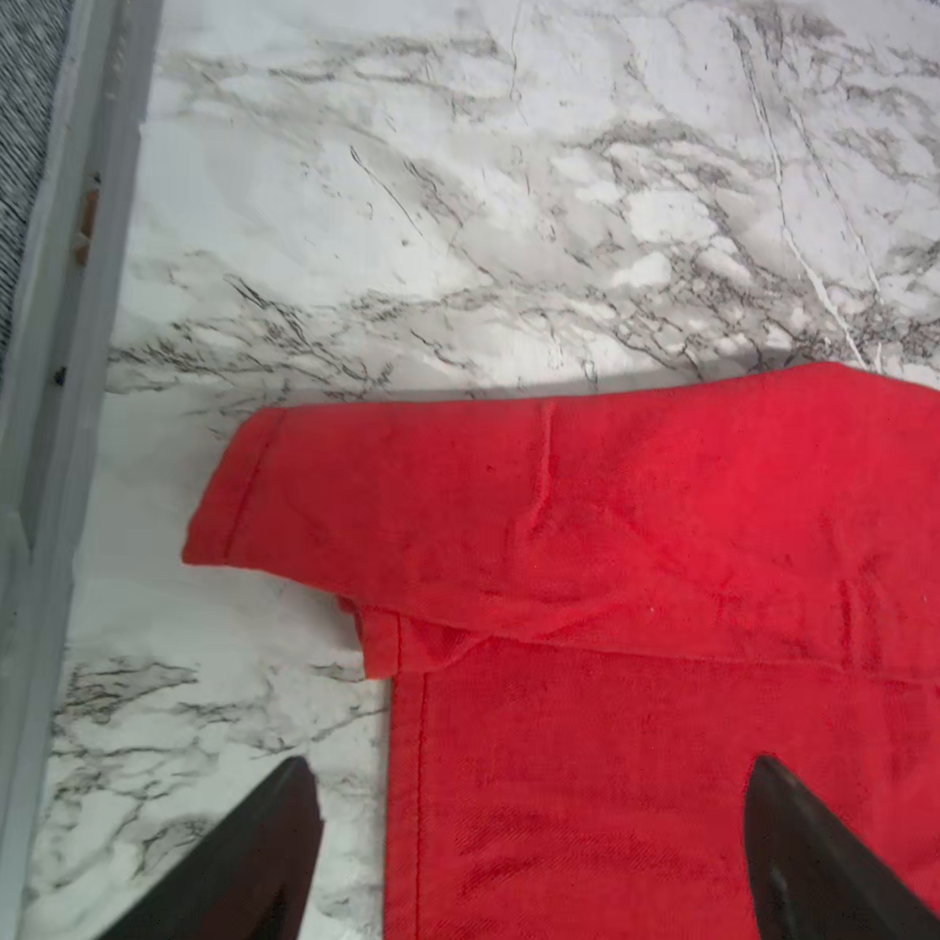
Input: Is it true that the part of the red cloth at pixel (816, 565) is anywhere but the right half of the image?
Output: no
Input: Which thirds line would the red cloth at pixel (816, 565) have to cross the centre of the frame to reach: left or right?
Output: left
